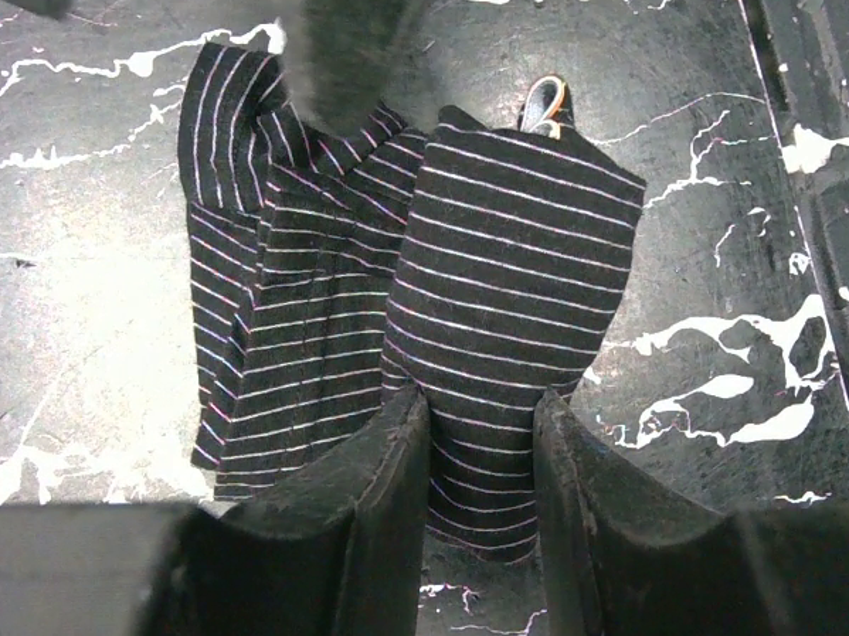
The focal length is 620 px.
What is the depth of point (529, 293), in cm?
13.4
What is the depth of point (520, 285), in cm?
13.3
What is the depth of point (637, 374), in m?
0.17
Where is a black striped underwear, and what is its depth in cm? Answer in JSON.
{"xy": [411, 255], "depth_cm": 13.5}
